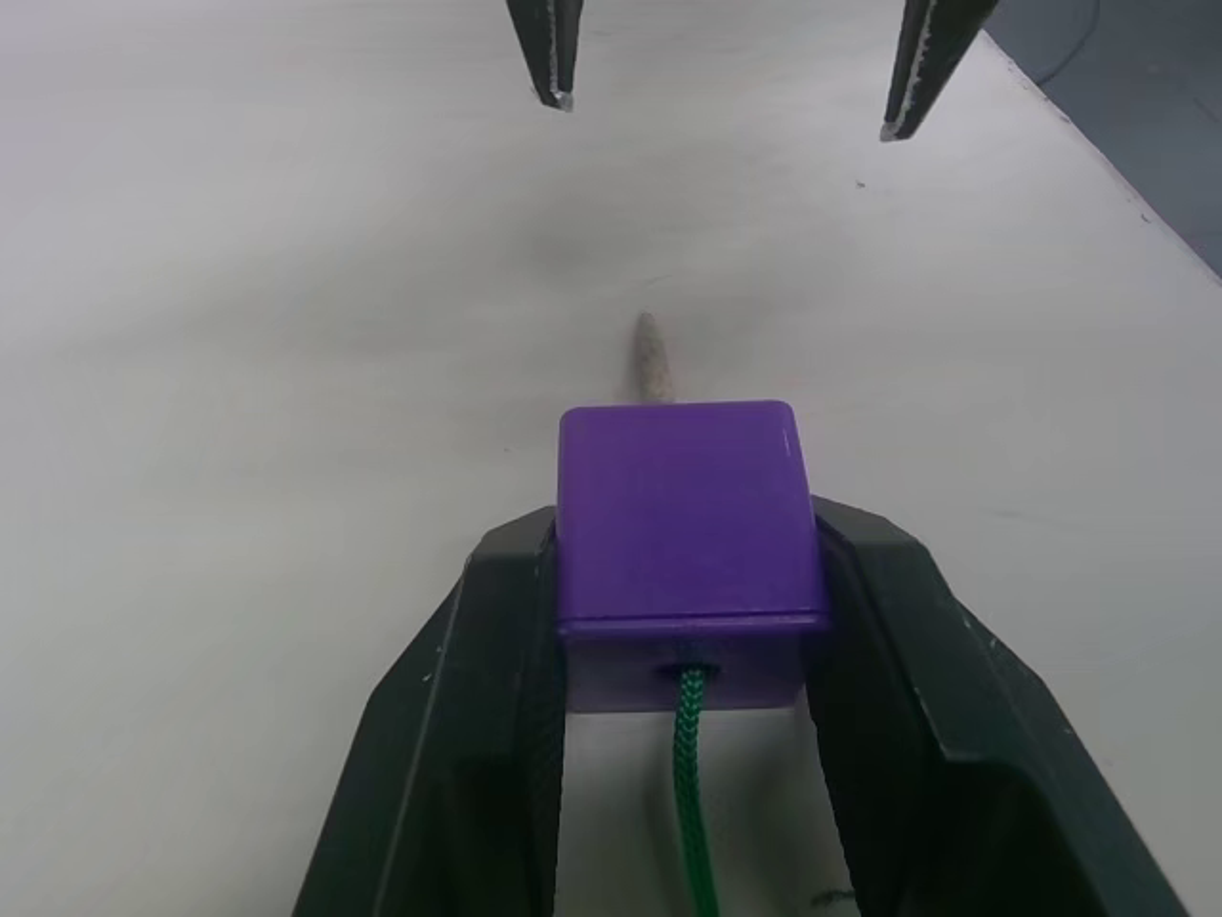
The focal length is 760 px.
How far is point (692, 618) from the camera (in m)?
0.076
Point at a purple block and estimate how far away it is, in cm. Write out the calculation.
Position in the image: (684, 520)
Edges: (558, 561), (815, 552)
Span in pixels = √((815 − 558)² + (561 − 552)²) = 257 px
Actual span ≈ 2.7 cm
Distance = focal length × actual span ÷ span in pixels = 760 × 2.7 ÷ 257 = 8.0 cm
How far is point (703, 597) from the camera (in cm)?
7.7
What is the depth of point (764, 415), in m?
0.090
